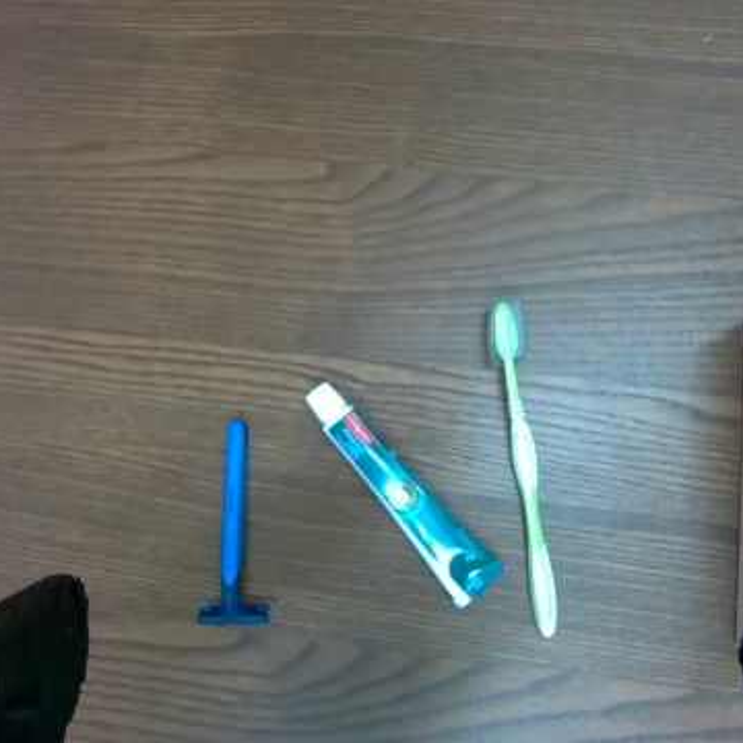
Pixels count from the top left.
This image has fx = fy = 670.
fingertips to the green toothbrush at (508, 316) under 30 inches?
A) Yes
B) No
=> A
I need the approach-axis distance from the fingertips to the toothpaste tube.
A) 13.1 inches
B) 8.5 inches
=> B
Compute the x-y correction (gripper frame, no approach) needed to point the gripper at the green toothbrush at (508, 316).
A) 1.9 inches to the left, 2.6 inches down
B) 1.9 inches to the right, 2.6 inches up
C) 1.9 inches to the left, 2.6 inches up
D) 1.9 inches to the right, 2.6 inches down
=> D
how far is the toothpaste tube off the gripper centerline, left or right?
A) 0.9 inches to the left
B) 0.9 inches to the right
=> B
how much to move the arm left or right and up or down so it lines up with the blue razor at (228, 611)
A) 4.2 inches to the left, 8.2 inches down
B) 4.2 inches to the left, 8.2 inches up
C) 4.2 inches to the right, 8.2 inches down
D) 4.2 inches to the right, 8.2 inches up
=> A
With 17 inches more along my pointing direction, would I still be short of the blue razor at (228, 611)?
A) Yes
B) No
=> B
